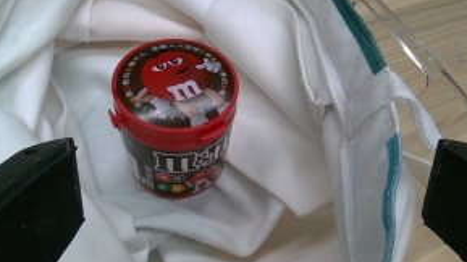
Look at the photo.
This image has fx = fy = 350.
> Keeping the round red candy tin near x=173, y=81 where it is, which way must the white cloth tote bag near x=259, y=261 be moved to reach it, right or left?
Left.
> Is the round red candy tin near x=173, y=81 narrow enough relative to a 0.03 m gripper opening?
No.
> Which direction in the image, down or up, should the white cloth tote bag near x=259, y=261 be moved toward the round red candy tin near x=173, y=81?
Up.
